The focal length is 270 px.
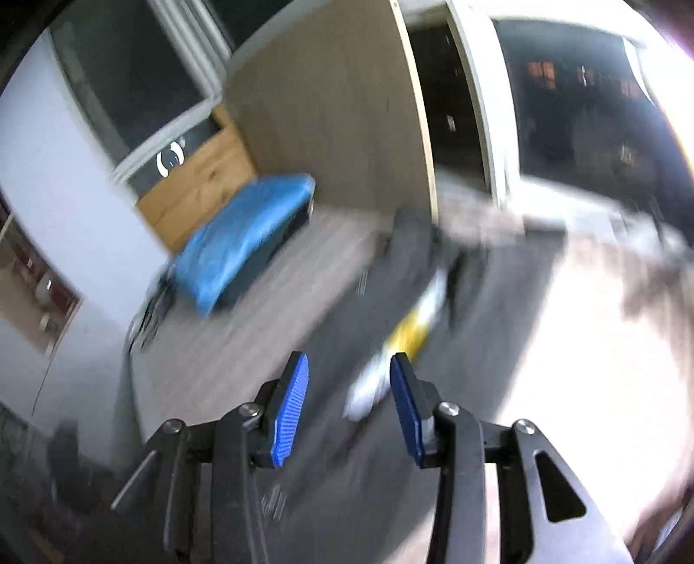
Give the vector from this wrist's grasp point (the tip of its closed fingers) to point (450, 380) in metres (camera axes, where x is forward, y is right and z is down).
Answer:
(0.116, 0.103, 0.057)

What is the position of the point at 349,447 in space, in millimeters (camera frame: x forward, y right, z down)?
(241, 2, 164)

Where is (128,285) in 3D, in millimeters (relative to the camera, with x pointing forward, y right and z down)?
(589, -640, -10)

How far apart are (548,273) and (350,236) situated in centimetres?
33.8

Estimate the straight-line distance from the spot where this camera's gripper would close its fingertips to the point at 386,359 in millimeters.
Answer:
173

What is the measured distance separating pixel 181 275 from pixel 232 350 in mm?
234

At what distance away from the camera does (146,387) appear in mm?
430

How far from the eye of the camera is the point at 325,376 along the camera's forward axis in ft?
0.990

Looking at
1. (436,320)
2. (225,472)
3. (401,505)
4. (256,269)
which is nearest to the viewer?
(225,472)

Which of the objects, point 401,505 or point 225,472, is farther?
point 401,505

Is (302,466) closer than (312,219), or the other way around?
(302,466)

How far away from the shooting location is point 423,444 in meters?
0.065

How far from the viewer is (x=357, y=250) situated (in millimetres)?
454

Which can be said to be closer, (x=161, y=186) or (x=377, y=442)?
(x=377, y=442)

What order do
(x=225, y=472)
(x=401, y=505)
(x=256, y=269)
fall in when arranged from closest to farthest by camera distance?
(x=225, y=472) → (x=401, y=505) → (x=256, y=269)

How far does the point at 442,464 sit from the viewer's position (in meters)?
0.063

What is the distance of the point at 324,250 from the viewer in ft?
1.592

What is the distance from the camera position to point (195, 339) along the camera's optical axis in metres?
0.460

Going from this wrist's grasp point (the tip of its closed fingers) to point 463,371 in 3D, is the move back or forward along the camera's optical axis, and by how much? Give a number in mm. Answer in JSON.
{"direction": "forward", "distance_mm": 118}

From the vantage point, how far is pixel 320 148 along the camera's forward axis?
487mm

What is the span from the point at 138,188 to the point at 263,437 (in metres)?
0.823

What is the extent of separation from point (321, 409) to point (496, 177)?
0.434 metres

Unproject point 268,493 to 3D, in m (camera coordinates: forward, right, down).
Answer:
(0.228, -0.090, 0.233)

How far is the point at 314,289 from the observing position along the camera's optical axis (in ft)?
1.409

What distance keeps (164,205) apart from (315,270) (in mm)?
518

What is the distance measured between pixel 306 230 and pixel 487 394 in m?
0.460

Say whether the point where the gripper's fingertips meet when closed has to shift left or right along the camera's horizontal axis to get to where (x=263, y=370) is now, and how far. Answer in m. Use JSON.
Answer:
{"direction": "left", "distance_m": 0.119}
